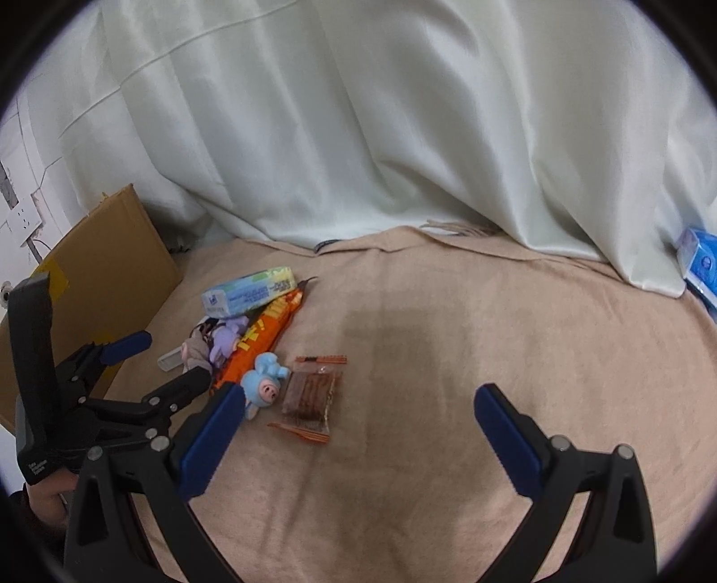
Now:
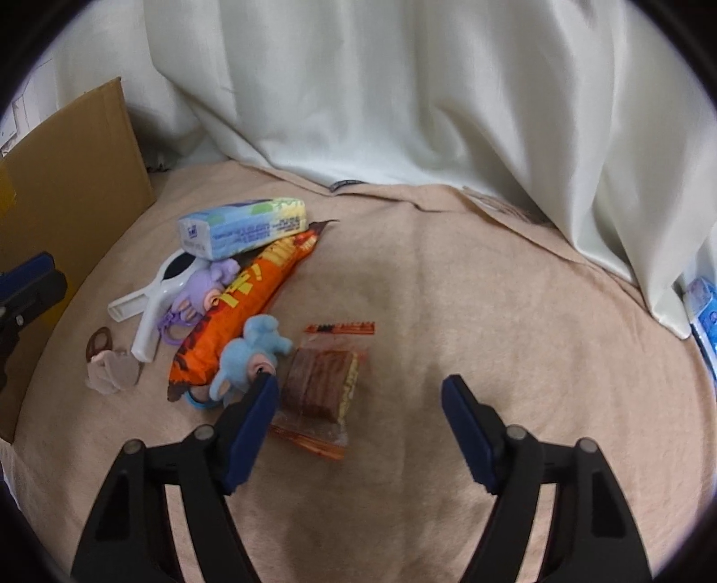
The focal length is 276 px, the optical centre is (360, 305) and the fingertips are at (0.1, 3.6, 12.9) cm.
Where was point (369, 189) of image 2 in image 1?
[342, 245]
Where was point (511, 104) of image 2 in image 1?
[433, 143]
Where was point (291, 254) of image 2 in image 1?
[284, 309]
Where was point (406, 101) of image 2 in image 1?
[359, 161]
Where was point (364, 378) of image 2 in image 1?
[338, 387]
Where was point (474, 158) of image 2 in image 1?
[426, 194]
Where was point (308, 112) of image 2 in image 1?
[287, 190]
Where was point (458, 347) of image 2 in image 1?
[410, 355]
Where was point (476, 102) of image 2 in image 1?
[406, 149]
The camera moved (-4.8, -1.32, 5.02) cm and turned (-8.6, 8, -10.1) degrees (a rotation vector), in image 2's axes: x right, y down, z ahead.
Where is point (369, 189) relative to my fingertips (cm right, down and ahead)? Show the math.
In image 1: (342, 245)
Lens distortion: small
Without the rotation = (342, 245) rotated by (8.6, -8, 10.1) degrees = (316, 193)
Parallax in x = 316 − 369 = -53 px
Pixels from centre = 316 − 360 = -44 px
Depth = (focal length × move right − pixels from centre × move ahead) ÷ parallax = (276 × (-4.8) − (-44) × 5.02) ÷ (-53) = (-1324.8 − (-220.88)) ÷ (-53) = -1103.92 ÷ (-53) = 20.8 cm
Right of the camera ≈ 0.8 cm
Down from the camera ≈ -9.3 cm
Offset = (right, down, depth) − fingertips = (0.8, -9.3, 20.8) − (0.1, 3.6, 12.9) = (0.7, -12.9, 7.9) cm
Between the fingers? no
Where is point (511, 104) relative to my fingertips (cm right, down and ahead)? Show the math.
In image 1: (433, 143)
Lens distortion: too large to triangulate
Estimated depth ≈ 13.8 cm
Right of the camera ≈ 11.0 cm
Down from the camera ≈ -14.6 cm
Offset = (right, down, depth) − fingertips = (11.0, -14.6, 13.8) − (0.1, 3.6, 12.9) = (10.9, -18.2, 0.9) cm
Between the fingers? no
